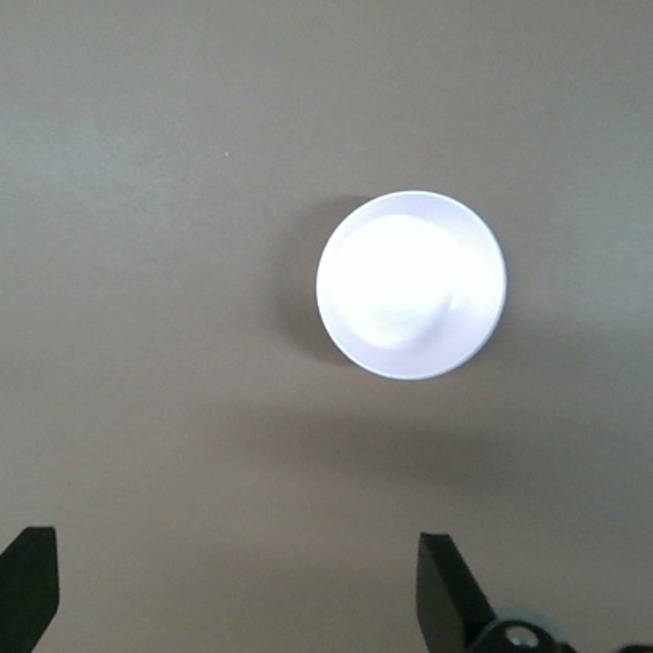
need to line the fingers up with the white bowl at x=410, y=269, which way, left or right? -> Relative to the end effector, the white bowl falls on the right.
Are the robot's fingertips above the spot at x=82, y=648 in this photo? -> Yes.
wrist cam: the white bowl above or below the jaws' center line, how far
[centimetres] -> In the gripper frame, the vertical correction needed to align with the white bowl is 8.5 centimetres up.
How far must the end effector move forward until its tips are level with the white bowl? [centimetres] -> The axial distance from the jaws to the white bowl is 26.9 centimetres.
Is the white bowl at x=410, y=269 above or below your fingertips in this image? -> In the image, the white bowl at x=410, y=269 is above the fingertips.
